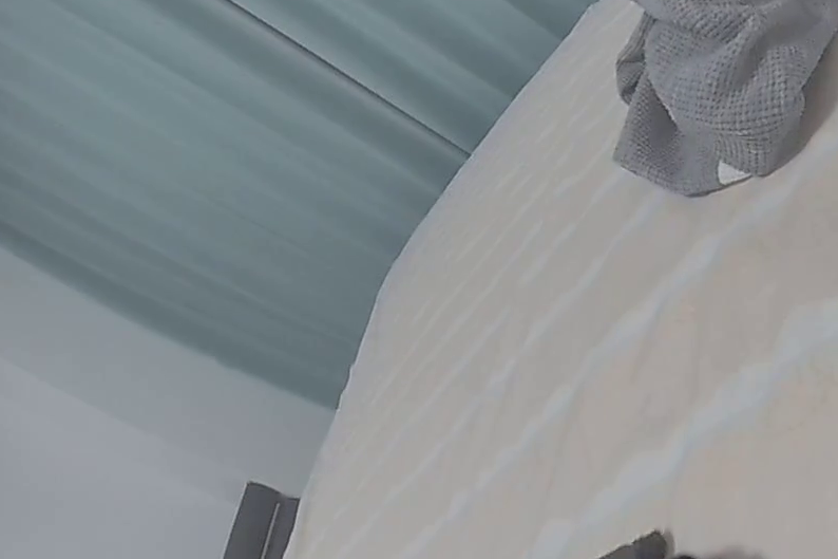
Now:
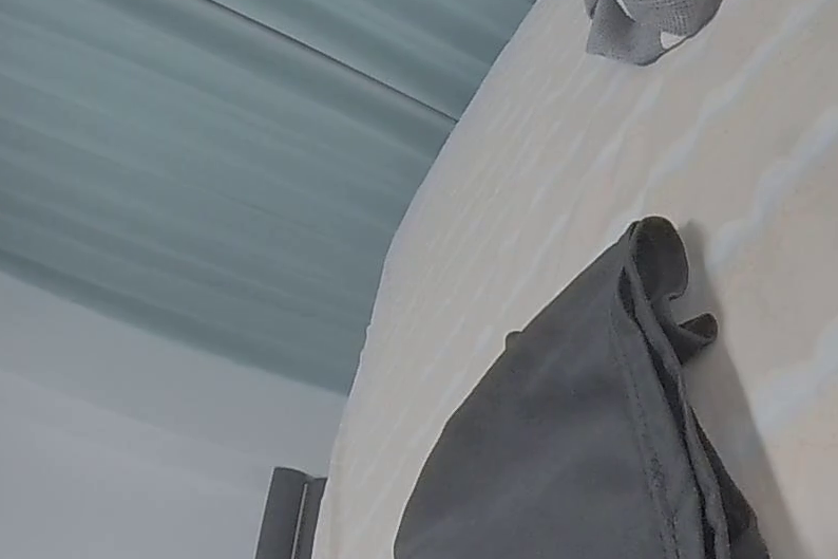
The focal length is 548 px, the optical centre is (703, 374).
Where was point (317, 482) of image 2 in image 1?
[288, 506]
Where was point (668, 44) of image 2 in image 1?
[728, 179]
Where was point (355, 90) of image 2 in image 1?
[364, 109]
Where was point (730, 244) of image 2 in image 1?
out of view
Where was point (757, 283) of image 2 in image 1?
out of view
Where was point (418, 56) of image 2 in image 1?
[433, 81]
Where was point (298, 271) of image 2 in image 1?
[289, 286]
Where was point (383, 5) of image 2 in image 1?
[401, 24]
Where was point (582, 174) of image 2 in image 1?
[594, 337]
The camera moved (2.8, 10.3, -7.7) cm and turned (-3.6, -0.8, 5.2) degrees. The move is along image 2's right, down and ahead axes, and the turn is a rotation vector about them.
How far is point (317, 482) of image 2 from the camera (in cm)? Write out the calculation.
Same point in image 1: (288, 506)
Lens distortion: too large to triangulate
Estimated depth: about 215.4 cm
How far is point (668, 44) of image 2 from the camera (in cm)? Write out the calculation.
Same point in image 1: (728, 179)
Lens distortion: too large to triangulate
Estimated depth: about 31.1 cm
